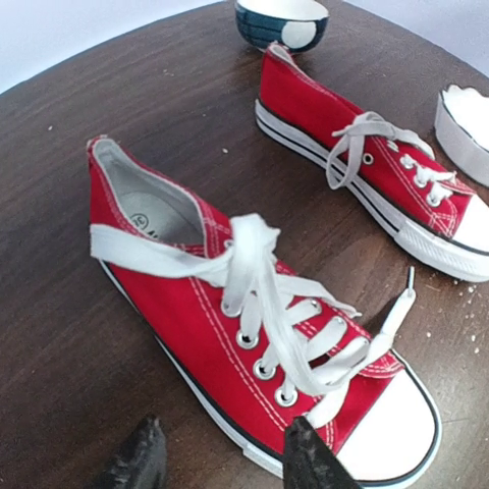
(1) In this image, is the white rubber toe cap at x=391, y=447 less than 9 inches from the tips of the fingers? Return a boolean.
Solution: true
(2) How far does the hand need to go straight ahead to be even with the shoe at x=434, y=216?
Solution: ~13.3 centimetres
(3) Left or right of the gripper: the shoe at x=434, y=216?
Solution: right
